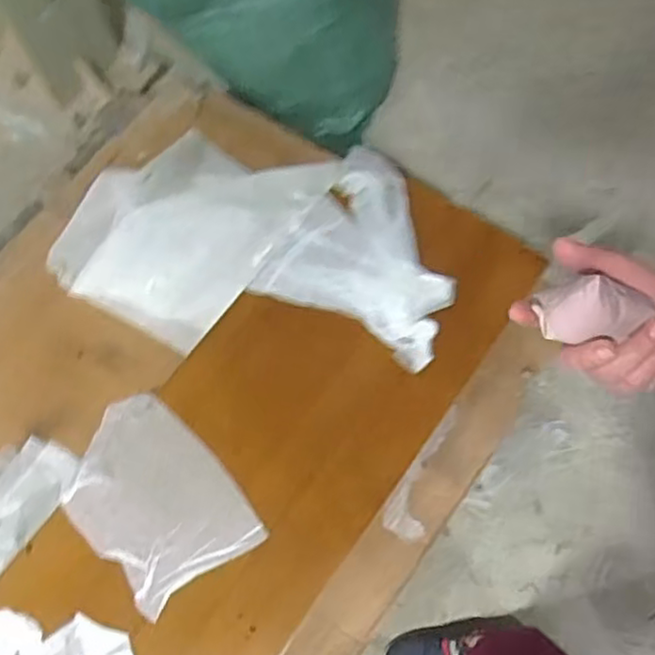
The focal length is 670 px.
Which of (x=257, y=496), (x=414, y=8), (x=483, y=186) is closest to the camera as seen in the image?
(x=257, y=496)

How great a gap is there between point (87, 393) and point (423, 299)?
606mm

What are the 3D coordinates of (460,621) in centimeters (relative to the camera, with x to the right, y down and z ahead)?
(22.2, 49.0, 111.6)

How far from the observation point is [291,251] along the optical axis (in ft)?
3.82

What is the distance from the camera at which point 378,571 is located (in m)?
1.01

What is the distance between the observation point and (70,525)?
1015 millimetres

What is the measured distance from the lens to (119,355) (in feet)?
3.92

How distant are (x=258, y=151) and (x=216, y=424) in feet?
2.20

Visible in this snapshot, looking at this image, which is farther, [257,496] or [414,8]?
[414,8]

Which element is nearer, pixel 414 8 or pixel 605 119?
pixel 605 119

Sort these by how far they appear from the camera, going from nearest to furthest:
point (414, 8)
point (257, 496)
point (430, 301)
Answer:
1. point (257, 496)
2. point (430, 301)
3. point (414, 8)

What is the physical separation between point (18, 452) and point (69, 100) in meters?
0.79

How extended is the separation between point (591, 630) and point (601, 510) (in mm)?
203

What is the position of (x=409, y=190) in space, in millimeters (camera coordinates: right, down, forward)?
(145, -241, 1178)

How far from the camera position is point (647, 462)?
121.2 centimetres

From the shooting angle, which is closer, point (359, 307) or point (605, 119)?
point (359, 307)

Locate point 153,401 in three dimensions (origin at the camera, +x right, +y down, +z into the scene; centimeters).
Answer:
(-28.0, 11.9, 107.9)

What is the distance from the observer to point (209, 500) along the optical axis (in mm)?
1012

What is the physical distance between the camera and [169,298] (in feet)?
3.95

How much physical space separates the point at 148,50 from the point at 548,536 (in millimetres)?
1311

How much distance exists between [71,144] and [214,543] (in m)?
0.96

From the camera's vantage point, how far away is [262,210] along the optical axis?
119.5cm

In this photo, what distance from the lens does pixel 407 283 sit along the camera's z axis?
3.725 ft
